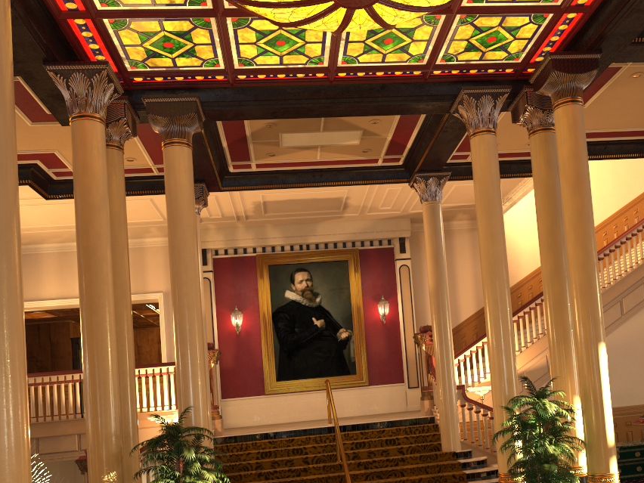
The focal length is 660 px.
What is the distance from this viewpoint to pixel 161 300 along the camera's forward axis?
643 inches

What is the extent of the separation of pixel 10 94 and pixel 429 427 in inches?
406

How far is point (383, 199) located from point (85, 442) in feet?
25.5

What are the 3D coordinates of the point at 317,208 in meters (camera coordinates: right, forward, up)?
(-0.11, 15.18, 0.72)

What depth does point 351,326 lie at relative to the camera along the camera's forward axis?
53.2 ft

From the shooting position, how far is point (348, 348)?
52.8 feet

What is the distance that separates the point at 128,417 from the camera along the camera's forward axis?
7.78 m

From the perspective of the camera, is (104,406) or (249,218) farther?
(249,218)

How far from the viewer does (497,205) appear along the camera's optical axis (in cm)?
858

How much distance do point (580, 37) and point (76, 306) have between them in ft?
42.7

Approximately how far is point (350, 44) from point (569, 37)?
265cm

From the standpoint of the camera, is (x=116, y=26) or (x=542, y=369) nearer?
(x=116, y=26)

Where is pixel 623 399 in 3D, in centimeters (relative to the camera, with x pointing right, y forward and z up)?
(617, 1261, -316)

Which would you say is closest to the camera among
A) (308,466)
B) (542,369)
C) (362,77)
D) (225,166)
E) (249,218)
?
(362,77)

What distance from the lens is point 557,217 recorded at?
8581 millimetres

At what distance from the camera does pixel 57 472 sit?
17873 mm

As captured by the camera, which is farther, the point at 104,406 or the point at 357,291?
the point at 357,291

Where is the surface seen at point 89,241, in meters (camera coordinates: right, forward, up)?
(-2.48, 7.37, -0.03)

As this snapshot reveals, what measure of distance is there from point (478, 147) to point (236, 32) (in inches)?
130

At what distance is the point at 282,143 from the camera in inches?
436

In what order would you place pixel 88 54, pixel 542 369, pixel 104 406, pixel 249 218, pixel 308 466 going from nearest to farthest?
pixel 104 406 < pixel 88 54 < pixel 308 466 < pixel 542 369 < pixel 249 218

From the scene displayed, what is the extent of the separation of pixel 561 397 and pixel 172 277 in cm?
516

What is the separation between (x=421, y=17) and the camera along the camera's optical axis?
7714mm
